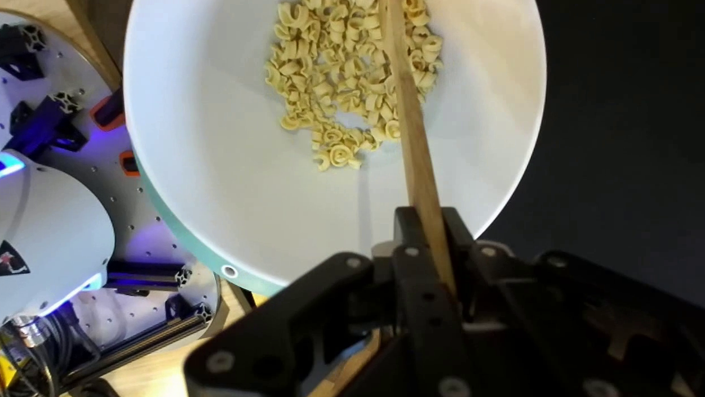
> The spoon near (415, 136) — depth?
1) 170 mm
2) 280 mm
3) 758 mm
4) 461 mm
1
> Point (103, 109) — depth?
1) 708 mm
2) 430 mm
2
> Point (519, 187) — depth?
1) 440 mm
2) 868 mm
1
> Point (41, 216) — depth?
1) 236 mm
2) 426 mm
2
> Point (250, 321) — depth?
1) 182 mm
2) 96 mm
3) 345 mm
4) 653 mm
2
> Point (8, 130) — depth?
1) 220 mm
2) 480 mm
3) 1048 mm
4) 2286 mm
2
